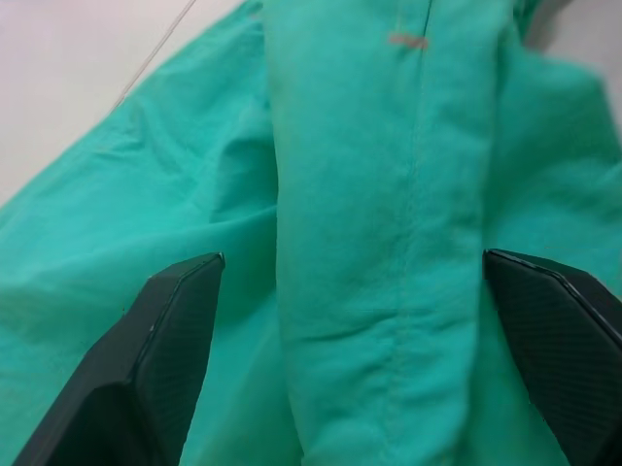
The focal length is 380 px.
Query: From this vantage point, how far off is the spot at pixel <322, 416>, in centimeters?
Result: That's 8.2 cm.
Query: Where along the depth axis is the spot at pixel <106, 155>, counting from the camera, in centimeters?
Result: About 16.9 cm from the camera.
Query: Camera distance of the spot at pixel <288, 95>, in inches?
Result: The spot at pixel <288, 95> sits about 3.8 in away.
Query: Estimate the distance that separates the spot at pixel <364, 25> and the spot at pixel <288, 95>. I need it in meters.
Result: Close to 0.026 m.
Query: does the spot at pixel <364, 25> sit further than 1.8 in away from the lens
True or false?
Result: True.
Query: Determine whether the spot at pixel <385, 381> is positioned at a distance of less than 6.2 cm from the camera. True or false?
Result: False.
